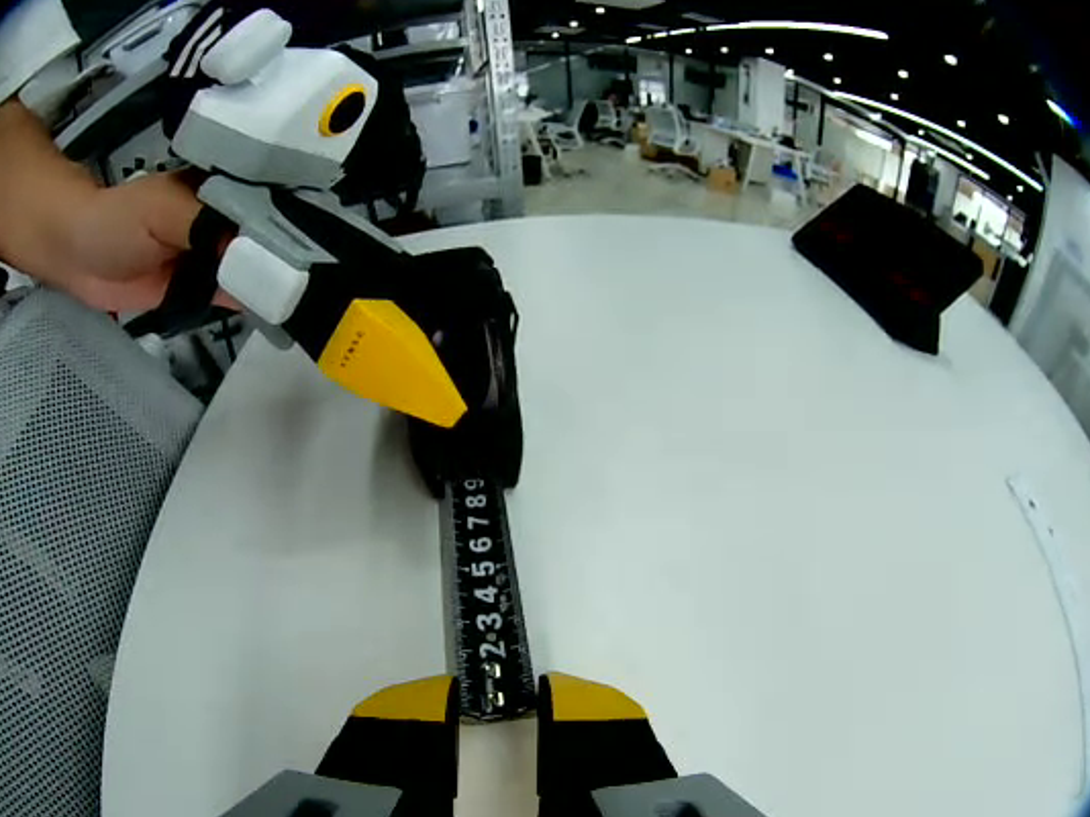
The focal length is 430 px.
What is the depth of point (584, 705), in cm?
8.7
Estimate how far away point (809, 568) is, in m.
0.148
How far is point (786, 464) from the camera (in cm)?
18.5
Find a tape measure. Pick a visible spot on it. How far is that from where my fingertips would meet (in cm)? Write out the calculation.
Where the fingertips would meet: pixel (512, 656), depth ≈ 12.5 cm
Tape measure: pixel (490, 650), depth ≈ 11.8 cm
Ahead = object depth − fingertip depth = 11.8 − 12.5 = -0.7 cm
Right of the fingertips ≈ -0.7 cm
Down from the fingertips ≈ -0.6 cm
Straight-line distance = √(ahead² + right² + down²) = √((-0.7)² + (-0.7)² + (-0.6)²) = 1.2 cm
